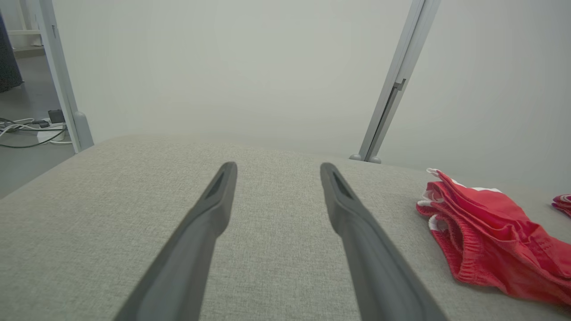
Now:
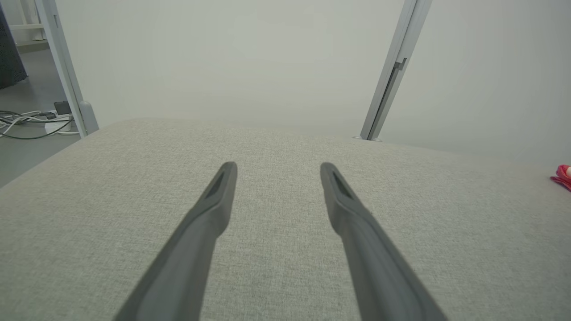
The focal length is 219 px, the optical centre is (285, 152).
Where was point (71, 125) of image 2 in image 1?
[64, 134]
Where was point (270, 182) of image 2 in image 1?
[269, 212]
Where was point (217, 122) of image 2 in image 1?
[214, 141]
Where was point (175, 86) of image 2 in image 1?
[173, 99]
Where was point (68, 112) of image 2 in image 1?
[62, 121]
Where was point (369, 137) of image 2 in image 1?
[367, 157]
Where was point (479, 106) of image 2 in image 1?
[477, 127]
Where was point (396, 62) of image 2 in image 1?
[395, 82]
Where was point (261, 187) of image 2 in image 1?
[260, 218]
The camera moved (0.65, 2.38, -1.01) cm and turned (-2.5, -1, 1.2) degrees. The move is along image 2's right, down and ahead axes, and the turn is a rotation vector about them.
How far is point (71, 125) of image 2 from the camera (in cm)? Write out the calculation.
Same point in image 1: (64, 134)
Lens distortion: too large to triangulate
Depth ≈ 103.7 cm
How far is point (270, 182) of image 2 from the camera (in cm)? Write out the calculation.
Same point in image 1: (269, 212)
Lens distortion: small
Corrected for the turn = (269, 212) rotated by (2.5, 1, -1.2) degrees = (274, 202)
Disparity in y = 202 − 182 = 20 px
Pixels from centre = 202 − 152 = 50 px
Depth = (focal length × move down − pixels from centre × move ahead) ÷ disparity = (219 × 2.38 − 50 × (-1.01)) ÷ 20 = (521.22 − (-50.5)) ÷ 20 = 571.72 ÷ 20 = 28.6 cm
